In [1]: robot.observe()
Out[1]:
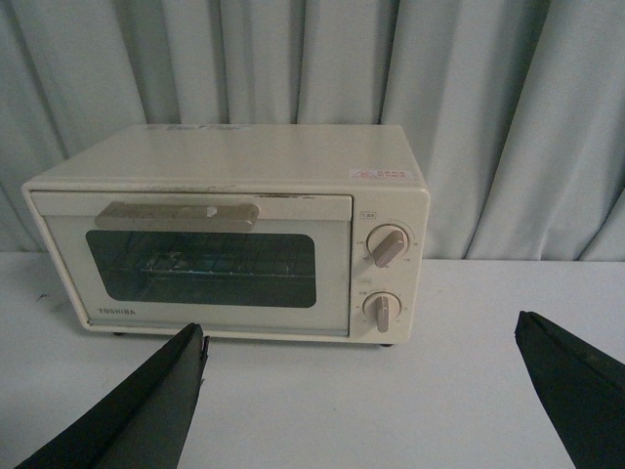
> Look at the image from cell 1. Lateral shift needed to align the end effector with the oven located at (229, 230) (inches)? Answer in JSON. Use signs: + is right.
{"right_in": -3.0}
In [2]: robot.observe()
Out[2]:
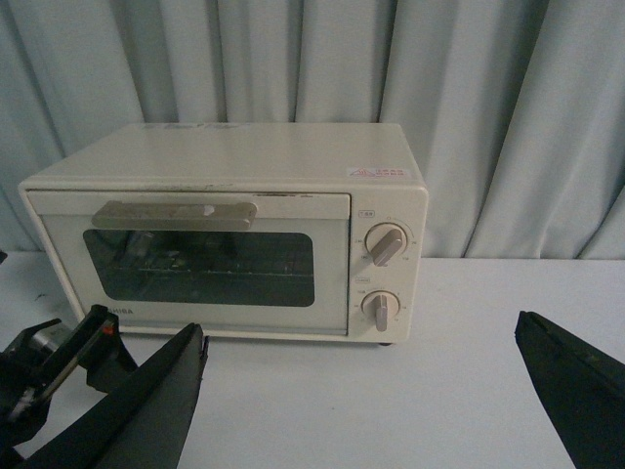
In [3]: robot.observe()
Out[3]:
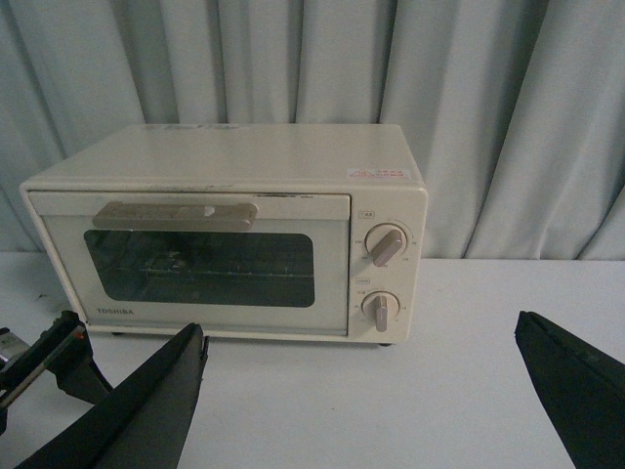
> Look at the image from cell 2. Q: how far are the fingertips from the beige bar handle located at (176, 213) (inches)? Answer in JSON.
{"estimate_in": 9.9}
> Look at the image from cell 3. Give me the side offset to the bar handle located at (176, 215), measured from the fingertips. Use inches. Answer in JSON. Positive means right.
{"right_in": -4.7}
